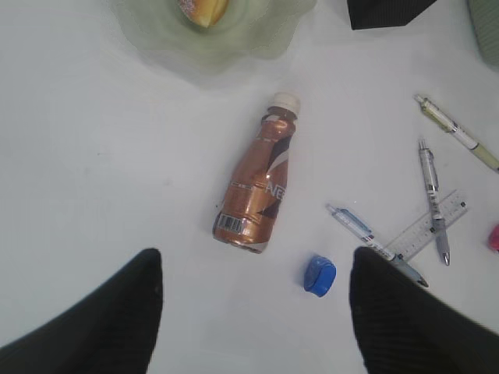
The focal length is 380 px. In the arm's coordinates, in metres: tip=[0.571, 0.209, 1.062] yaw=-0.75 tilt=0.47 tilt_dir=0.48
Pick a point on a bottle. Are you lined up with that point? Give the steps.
Bottle: pixel (255, 192)
Going straight down, the gripper lands at: (205, 224)
Gap right in the image ~ 0.043 m
Gap up in the image ~ 0.032 m
Image right, in the arm's axes = (cos(yaw), sin(yaw)) = (cos(-0.75), sin(-0.75)) = (0.732, -0.682)
Image up, in the arm's axes = (-sin(yaw), cos(yaw)) = (0.682, 0.732)
Move = gap right * image right + gap up * image up = 0.043 * (0.732, -0.682) + 0.032 * (0.682, 0.732) = (0.053, -0.006) m
New position = tip + move = (0.571, 0.209) + (0.053, -0.006) = (0.624, 0.203) m
Length of the move = sqrt(0.053**2 + (-0.006)**2) = 0.053 m
Lined up (within 0.02 m)? 0.053 >= 0.02, so no
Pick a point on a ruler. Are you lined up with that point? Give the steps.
Ruler: pixel (415, 238)
Going straight down, the gripper lands at: (205, 224)
Gap right in the image ~ 0.238 m
Gap up in the image ~ -0.015 m
Image right, in the arm's axes = (cos(yaw), sin(yaw)) = (cos(-0.75), sin(-0.75)) = (0.732, -0.682)
Image up, in the arm's axes = (-sin(yaw), cos(yaw)) = (0.682, 0.732)
Move = gap right * image right + gap up * image up = 0.238 * (0.732, -0.682) + (-0.015) * (0.682, 0.732) = (0.164, -0.173) m
New position = tip + move = (0.571, 0.209) + (0.164, -0.173) = (0.735, 0.036) m
Length of the move = sqrt(0.164**2 + (-0.173)**2) = 0.238 m
Lined up (within 0.02 m)? 0.238 >= 0.02, so no
